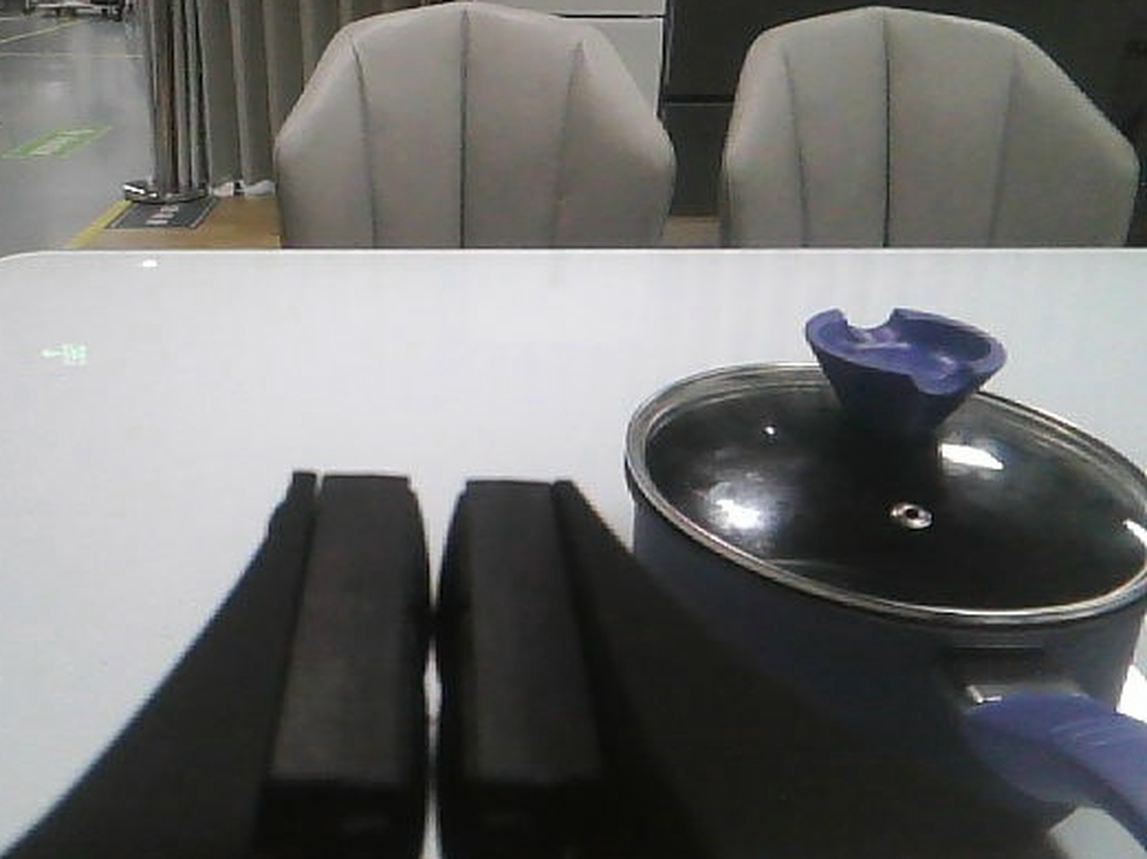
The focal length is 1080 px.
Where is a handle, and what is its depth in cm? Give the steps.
Pixel: (1062, 747)
Opposite edges: (1046, 801), (1091, 698)
Size in pixels = √((1091 - 1046)² + (801 - 698)²) = 112 px
Real size ≈ 2.7 cm
Depth = focal length · real size / size in pixels = 1080 · 2.7 / 112 = 26.0 cm
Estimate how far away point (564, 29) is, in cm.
138.9
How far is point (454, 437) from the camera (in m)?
0.589
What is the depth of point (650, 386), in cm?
65.8
